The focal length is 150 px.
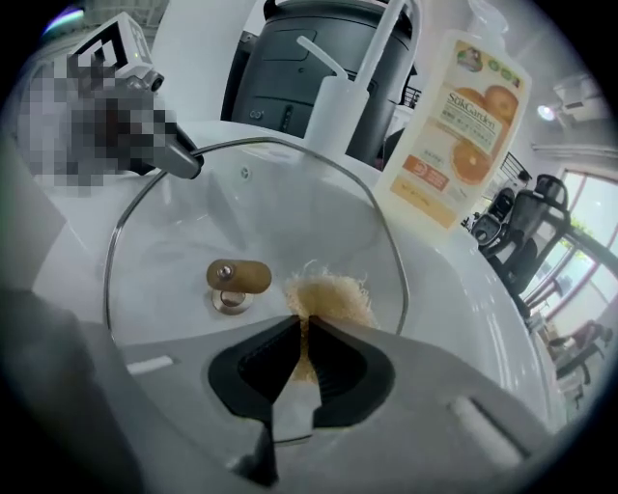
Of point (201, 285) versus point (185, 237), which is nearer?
point (201, 285)

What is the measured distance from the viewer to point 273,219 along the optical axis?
0.202 meters

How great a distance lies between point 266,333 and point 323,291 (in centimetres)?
6.0

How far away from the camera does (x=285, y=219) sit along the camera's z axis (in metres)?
0.193

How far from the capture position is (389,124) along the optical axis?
1.159ft

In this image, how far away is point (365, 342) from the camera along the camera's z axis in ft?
0.210

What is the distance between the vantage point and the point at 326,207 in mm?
159

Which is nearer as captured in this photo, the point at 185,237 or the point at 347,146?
the point at 347,146

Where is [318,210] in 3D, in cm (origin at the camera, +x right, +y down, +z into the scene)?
(1.4, -3.9, 16.6)

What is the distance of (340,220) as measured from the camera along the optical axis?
0.512ft

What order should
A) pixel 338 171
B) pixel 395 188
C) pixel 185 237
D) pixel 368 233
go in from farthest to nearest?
pixel 185 237 → pixel 338 171 → pixel 368 233 → pixel 395 188

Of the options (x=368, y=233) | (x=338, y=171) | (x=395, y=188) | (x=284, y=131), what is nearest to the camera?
(x=395, y=188)

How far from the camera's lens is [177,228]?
0.679 ft

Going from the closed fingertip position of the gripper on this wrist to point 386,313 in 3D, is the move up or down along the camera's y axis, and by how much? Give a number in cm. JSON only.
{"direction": "down", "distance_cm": 2.2}

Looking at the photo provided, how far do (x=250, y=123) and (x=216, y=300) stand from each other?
536mm

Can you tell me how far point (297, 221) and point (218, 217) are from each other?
0.557ft

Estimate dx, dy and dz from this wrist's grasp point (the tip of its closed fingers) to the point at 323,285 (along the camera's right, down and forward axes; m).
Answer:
(0.022, -0.018, 0.016)

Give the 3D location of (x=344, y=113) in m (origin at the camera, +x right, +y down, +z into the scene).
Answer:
(0.040, -0.136, 0.118)

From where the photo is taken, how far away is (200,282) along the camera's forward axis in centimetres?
18.1

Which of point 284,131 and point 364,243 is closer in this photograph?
point 364,243

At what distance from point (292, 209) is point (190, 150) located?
0.157 metres

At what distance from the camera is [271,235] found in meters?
0.212

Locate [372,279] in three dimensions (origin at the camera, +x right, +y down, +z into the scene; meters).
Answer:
(0.075, 0.040, 0.155)

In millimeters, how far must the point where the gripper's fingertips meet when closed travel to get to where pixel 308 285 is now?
26

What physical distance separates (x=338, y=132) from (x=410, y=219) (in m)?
0.119

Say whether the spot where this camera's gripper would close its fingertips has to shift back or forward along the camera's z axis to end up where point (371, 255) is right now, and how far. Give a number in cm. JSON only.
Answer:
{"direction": "forward", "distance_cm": 4.3}

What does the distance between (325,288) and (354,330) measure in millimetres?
46
